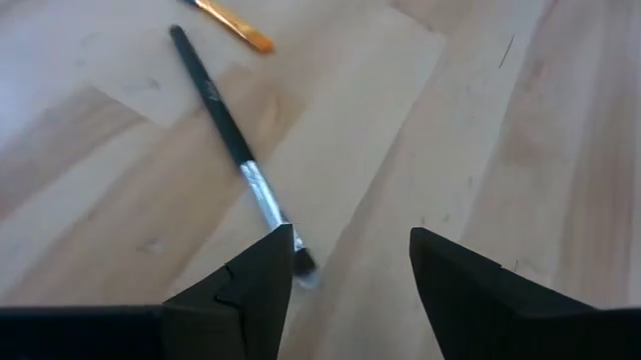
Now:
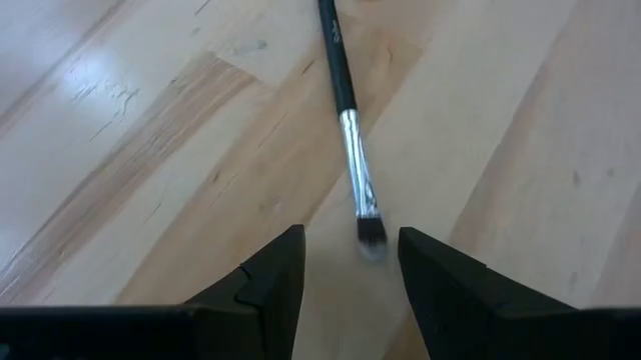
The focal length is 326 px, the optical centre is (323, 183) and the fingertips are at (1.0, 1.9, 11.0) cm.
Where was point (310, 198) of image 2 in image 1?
[192, 240]
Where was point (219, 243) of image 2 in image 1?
[90, 286]
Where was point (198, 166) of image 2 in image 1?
[74, 201]
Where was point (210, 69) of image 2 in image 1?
[94, 103]
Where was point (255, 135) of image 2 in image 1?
[141, 174]
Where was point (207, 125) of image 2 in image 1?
[88, 160]
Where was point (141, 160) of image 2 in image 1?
[10, 188]
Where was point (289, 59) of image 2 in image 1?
[181, 102]
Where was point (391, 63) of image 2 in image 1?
[278, 114]
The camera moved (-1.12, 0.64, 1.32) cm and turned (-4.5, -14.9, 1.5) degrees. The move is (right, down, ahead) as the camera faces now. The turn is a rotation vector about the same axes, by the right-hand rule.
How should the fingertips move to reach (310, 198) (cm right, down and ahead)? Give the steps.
Match in image 1: (192, 240)
Lens distortion: small, but the shift is too small to rely on once the turn is undone
Depth by eye ≈ 12.2 cm
Right of the camera = (x - centre x) · depth / focal length = (310 - 323) · 12.2 / 326 = -0.5 cm
Down from the camera = (y - centre y) · depth / focal length = (198 - 183) · 12.2 / 326 = 0.6 cm
From the fingertips = (right, down, depth) - fingertips = (-0.5, 0.6, 12.2) - (1.0, 1.9, 11.0) = (-1.5, -1.3, 1.2) cm
Would closing now pinch that exact spot? no
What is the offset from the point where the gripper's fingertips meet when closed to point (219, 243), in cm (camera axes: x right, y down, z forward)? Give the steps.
Match in image 1: (90, 286)
Lens distortion: small, but the shift is too small to rely on once the turn is undone
Depth by eye ≈ 11.9 cm
Right of the camera = (x - centre x) · depth / focal length = (219 - 323) · 11.9 / 326 = -3.8 cm
Down from the camera = (y - centre y) · depth / focal length = (243 - 183) · 11.9 / 326 = 2.2 cm
From the fingertips = (right, down, depth) - fingertips = (-3.8, 2.2, 11.9) - (1.0, 1.9, 11.0) = (-4.8, 0.3, 0.9) cm
Would closing now pinch that exact spot? maybe
